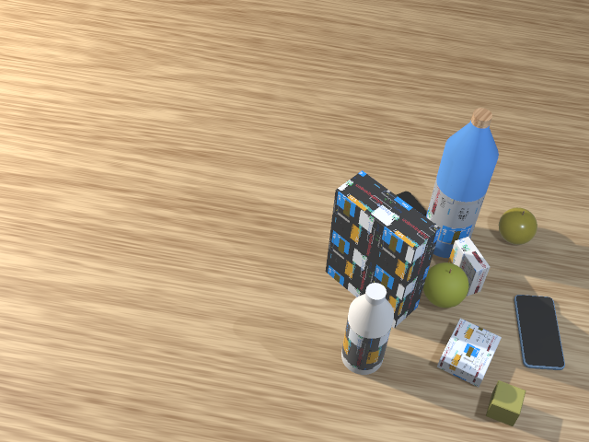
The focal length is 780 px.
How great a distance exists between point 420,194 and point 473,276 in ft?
0.818

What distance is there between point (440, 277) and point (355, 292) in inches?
5.82

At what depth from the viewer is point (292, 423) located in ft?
3.913

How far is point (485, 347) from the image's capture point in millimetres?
1261

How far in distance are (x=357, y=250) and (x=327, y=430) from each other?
0.287m

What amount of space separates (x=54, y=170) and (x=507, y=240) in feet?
2.834

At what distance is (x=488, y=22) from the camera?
1.883 meters

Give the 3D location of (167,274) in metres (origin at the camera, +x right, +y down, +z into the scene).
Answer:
(-0.219, 0.093, 1.361)

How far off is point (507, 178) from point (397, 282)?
0.456 m

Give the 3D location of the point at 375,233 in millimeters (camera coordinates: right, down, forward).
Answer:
(125, 19, 1195)

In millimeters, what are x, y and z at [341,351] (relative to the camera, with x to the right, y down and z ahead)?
(77, 213, 1269)

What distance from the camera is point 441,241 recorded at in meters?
1.381

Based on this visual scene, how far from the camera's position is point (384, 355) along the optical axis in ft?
4.181

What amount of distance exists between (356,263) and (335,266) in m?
0.066

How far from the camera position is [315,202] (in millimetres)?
1484

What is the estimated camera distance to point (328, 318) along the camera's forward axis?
4.321 feet

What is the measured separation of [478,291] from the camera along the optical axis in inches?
53.56

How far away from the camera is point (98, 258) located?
1378mm
